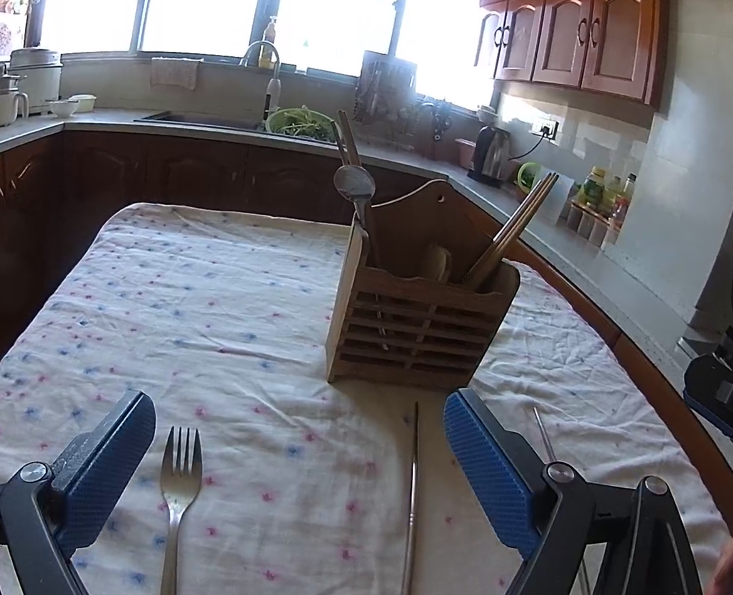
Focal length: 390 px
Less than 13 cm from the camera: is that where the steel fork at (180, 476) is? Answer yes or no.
No

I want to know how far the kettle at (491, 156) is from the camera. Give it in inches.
The camera is 55.0 in from the kettle at (491, 156).

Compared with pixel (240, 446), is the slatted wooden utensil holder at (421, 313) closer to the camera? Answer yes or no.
No

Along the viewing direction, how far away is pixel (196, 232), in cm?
Maybe 52.9 cm.

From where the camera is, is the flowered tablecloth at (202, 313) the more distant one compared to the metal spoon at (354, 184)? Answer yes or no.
Yes

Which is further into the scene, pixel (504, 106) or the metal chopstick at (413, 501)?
Pixel (504, 106) is further away.

